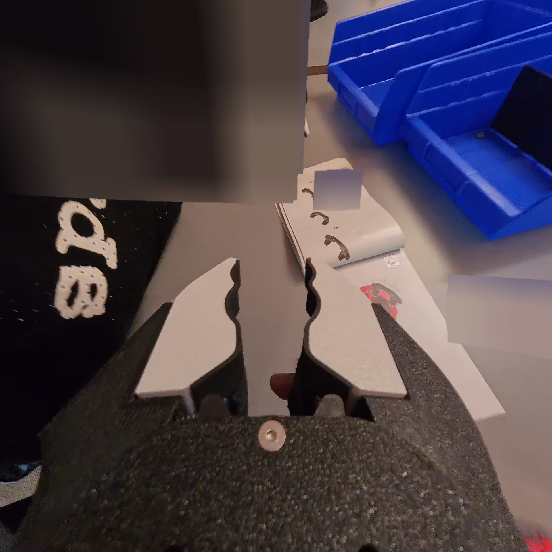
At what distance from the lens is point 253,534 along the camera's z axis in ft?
0.124

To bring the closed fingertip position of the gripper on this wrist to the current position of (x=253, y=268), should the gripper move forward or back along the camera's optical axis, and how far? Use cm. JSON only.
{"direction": "forward", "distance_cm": 16.6}

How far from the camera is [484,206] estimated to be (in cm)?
24.4

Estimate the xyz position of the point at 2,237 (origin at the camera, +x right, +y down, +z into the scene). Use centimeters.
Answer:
(-19.6, -2.8, 16.6)

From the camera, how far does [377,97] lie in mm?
437

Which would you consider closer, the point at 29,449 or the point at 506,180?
the point at 29,449

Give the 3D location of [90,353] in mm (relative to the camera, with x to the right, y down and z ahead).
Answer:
(-197, 82, 246)

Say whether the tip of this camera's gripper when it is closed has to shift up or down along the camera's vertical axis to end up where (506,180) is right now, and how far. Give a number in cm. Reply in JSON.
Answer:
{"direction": "up", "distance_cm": 11.8}

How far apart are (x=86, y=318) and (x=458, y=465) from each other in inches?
11.49

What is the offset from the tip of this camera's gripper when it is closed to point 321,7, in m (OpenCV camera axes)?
(0.123, -0.703, 0.469)

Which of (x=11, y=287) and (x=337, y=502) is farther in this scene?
(x=11, y=287)

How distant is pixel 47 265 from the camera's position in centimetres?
19.5

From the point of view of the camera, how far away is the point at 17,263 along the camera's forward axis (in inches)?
6.89

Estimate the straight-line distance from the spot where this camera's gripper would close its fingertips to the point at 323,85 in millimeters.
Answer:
531

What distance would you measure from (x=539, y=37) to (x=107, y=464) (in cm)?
52.5

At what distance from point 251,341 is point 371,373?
21.1 centimetres

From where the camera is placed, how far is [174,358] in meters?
0.070

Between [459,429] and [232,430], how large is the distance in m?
0.053

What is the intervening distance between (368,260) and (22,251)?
1.084 ft

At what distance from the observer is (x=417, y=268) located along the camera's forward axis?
0.276 metres

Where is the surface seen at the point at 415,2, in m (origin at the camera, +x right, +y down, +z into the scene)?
(0.229, -0.450, 0.381)

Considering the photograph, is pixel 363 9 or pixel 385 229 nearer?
pixel 385 229

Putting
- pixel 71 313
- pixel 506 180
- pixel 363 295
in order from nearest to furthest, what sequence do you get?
pixel 363 295 → pixel 71 313 → pixel 506 180

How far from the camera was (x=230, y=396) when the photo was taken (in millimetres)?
232

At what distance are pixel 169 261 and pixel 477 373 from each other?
0.381 meters

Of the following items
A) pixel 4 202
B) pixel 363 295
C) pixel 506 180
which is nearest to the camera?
pixel 363 295

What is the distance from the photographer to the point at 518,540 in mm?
41
